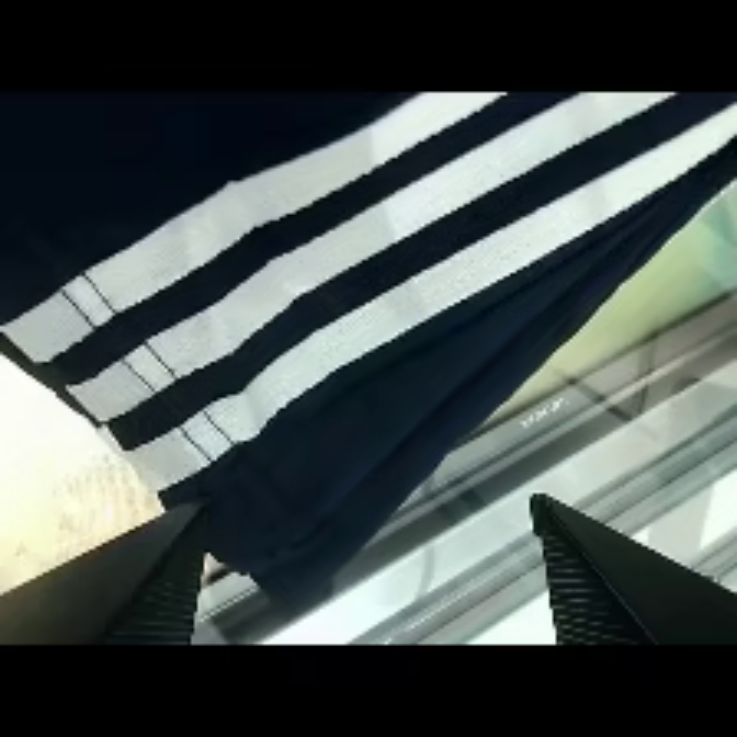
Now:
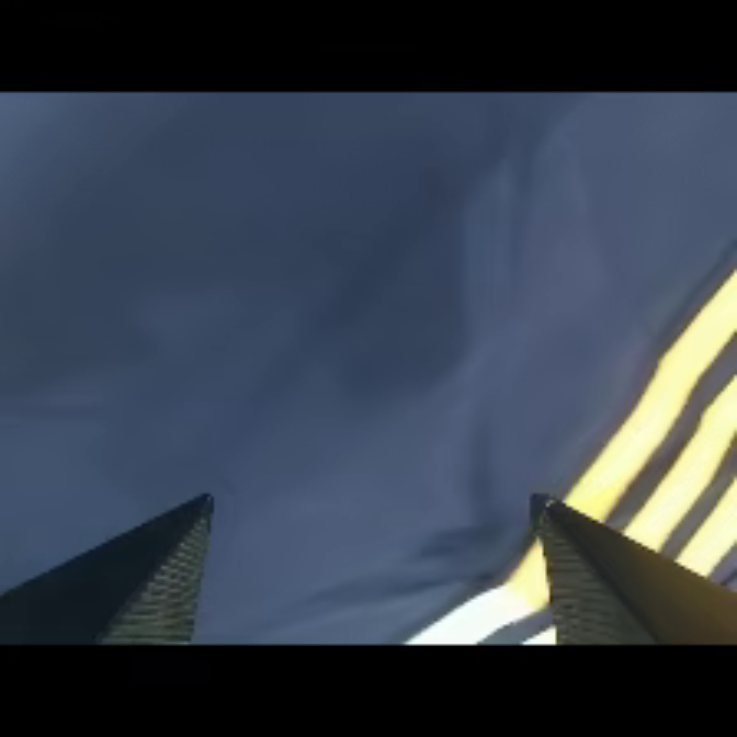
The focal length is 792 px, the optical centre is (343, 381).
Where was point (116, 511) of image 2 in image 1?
out of view
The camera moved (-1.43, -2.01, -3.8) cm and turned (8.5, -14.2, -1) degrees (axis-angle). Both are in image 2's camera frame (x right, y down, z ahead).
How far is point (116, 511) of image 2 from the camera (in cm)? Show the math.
In image 1: out of view, so can't triangulate
Depth ≈ 22.2 cm
